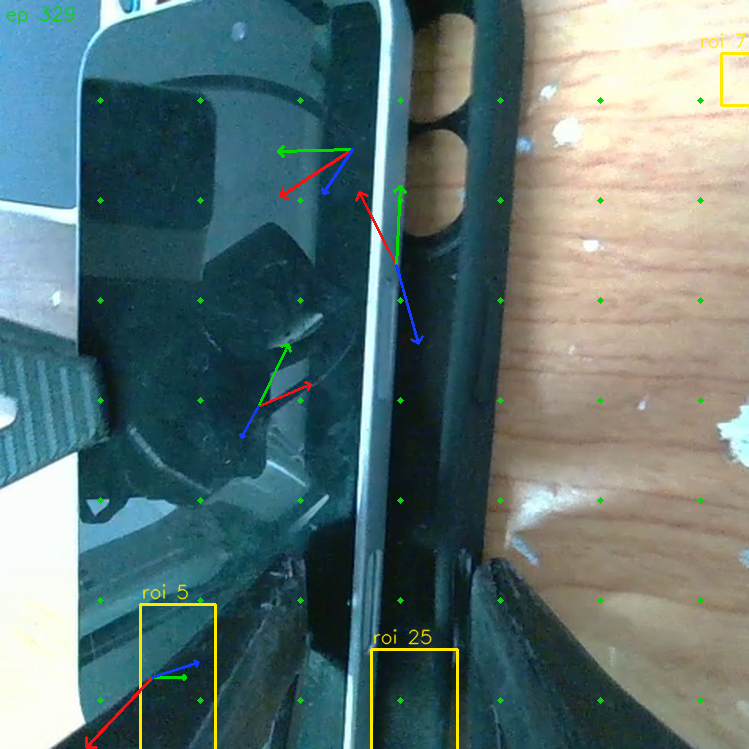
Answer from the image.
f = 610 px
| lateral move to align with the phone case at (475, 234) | Right by 1.2 cm |
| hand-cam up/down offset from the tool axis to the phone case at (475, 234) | Up by 5.0 cm |
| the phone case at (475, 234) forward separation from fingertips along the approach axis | 1.9 cm |
